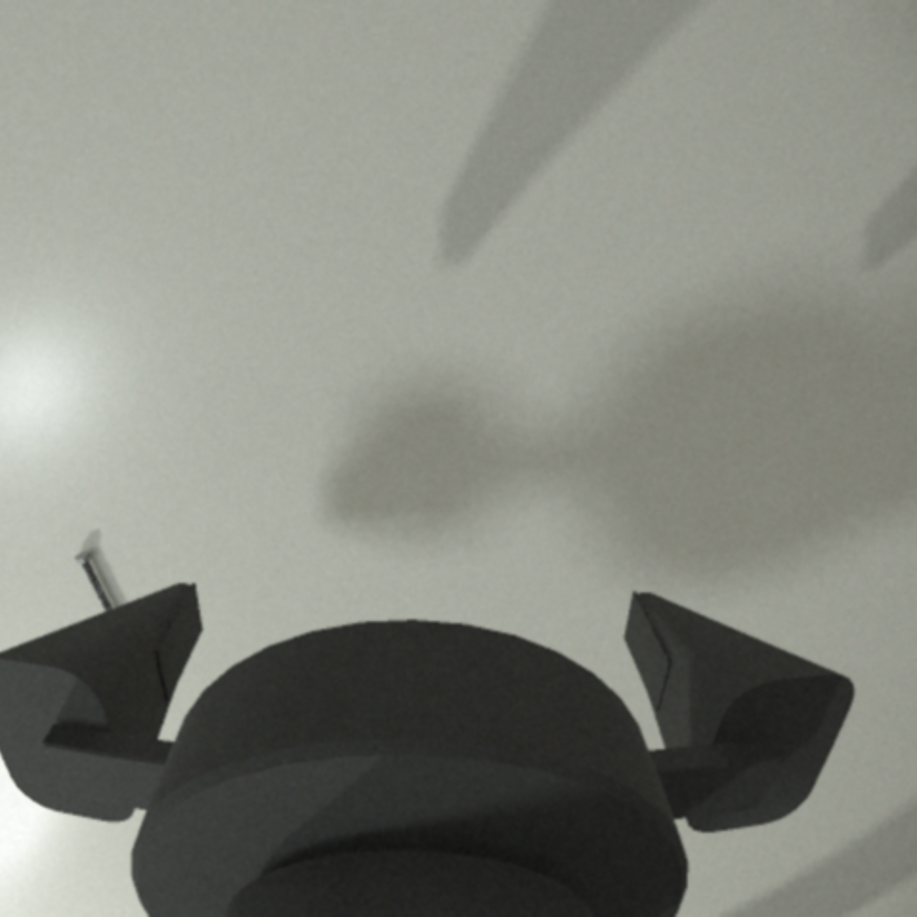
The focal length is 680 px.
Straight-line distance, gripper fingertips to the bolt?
4.3 inches from the fingertips.
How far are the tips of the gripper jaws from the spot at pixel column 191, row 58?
About 6.0 inches straight-line.
